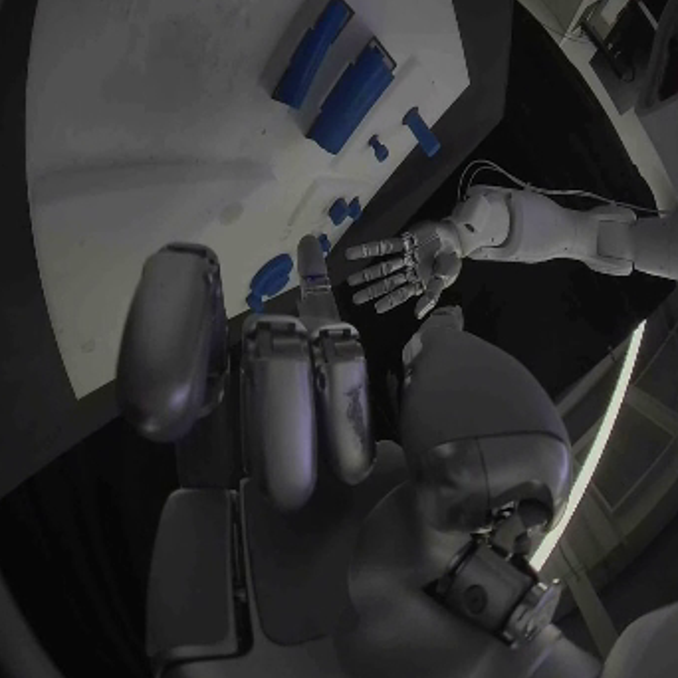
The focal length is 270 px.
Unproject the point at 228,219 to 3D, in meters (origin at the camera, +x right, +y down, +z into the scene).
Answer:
(-0.081, -0.067, 0.177)

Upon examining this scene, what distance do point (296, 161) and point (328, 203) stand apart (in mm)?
93

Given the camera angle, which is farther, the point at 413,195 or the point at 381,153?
the point at 413,195

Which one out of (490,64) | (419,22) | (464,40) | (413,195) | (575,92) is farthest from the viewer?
(575,92)

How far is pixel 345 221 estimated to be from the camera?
379 mm

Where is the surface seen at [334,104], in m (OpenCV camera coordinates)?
(-0.006, -0.113, 0.136)

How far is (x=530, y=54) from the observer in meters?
0.755

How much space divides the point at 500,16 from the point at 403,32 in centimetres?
16.4

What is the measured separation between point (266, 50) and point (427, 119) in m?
0.247

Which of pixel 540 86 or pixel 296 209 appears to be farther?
pixel 540 86

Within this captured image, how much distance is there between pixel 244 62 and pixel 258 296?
252 mm

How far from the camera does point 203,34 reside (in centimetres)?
7.6

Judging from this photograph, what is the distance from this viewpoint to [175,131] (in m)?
0.106

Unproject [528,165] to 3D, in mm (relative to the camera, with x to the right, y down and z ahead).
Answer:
(899, -649, 944)

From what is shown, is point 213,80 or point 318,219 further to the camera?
point 318,219

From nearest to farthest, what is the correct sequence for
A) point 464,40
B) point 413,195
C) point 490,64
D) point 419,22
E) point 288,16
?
point 288,16, point 419,22, point 464,40, point 490,64, point 413,195

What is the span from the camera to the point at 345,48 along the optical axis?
0.367 ft

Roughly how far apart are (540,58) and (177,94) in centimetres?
157.3

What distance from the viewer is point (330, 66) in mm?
117

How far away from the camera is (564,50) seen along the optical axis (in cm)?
71.1

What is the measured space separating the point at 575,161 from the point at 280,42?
4.837 ft

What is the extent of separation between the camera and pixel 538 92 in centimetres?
80.6

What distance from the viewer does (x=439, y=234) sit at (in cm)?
39.4
